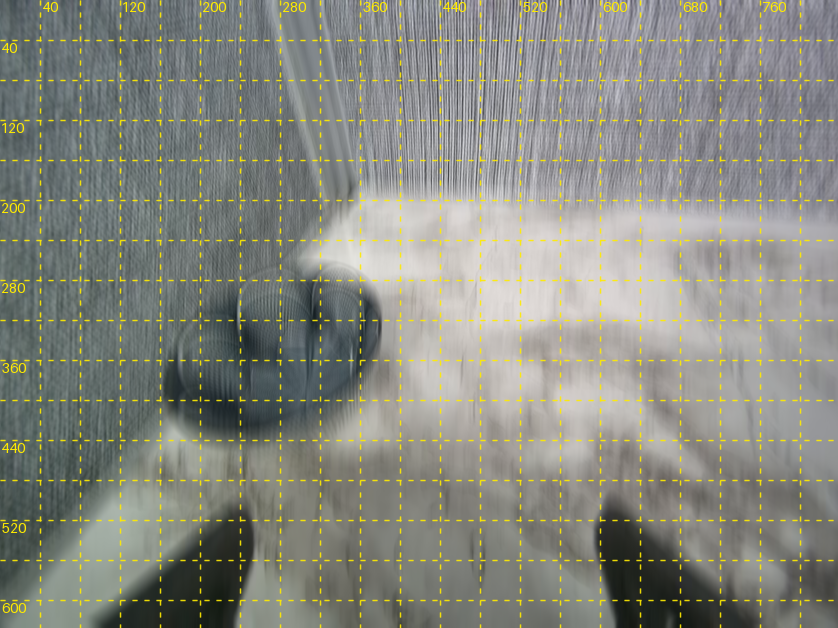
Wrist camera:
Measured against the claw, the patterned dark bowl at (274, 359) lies left.
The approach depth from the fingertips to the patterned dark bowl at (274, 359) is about 13.9 centimetres.
